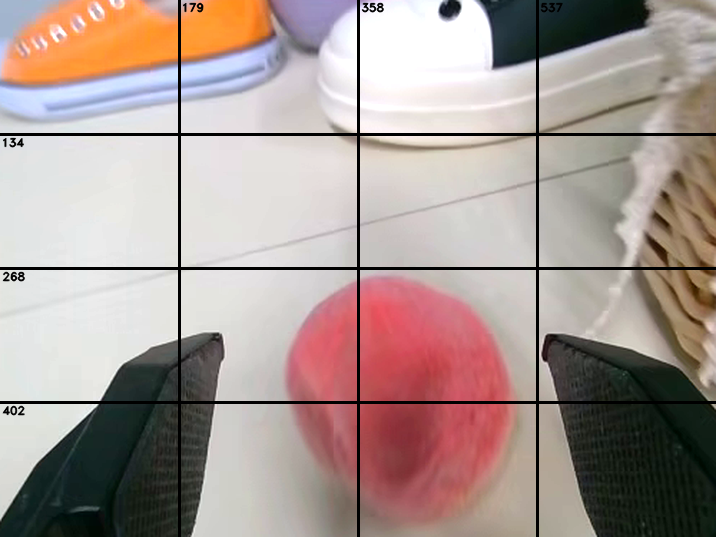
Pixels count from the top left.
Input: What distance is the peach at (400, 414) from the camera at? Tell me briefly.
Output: It's roughly 13.5cm from the lens.
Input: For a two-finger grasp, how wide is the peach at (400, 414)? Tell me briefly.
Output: It measures about 6.3cm.
